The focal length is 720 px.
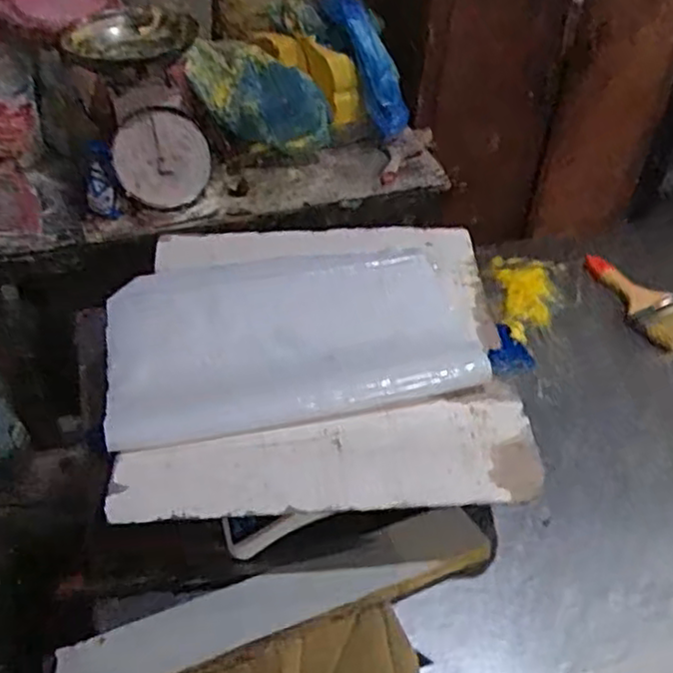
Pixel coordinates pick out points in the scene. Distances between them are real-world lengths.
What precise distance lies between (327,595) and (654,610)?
0.346 meters

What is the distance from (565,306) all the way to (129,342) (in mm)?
629

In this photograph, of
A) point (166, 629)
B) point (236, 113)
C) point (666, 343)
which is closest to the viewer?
point (166, 629)

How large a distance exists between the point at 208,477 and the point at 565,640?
396mm

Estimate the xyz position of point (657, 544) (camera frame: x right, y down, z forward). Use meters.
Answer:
(0.364, 0.236, 0.814)

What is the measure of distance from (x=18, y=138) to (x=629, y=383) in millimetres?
1080

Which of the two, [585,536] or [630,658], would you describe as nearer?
[630,658]

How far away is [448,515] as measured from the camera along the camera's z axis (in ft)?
2.533

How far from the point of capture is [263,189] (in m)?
1.489

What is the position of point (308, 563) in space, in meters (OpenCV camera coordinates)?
(-0.029, 0.235, 0.743)

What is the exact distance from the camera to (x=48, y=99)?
1.364 meters

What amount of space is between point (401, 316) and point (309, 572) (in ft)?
1.027

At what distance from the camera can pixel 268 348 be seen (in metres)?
0.828

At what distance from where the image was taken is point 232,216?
1458 millimetres

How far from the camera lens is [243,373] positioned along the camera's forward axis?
31.60 inches

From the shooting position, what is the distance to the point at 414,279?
2.988 feet

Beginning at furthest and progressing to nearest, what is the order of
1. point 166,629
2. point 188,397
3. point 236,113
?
1. point 236,113
2. point 188,397
3. point 166,629

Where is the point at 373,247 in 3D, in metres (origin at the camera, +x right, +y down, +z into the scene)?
(0.050, -0.119, 0.957)

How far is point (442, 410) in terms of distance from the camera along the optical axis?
0.760m

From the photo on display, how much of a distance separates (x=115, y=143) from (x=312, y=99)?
480mm

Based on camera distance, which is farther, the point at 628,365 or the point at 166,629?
the point at 628,365

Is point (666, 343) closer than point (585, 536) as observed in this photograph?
No

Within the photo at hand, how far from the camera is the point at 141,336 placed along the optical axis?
839 millimetres
